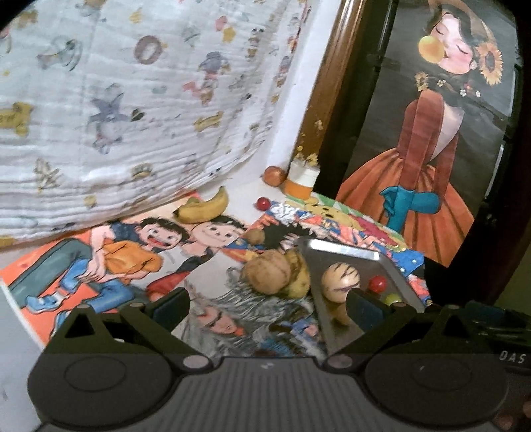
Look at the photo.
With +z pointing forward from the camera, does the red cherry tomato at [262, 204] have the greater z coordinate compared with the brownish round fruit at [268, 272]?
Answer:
Yes
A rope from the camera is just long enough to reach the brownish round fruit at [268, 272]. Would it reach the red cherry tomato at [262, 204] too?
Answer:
No
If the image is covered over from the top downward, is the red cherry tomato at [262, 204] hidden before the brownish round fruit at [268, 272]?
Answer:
Yes
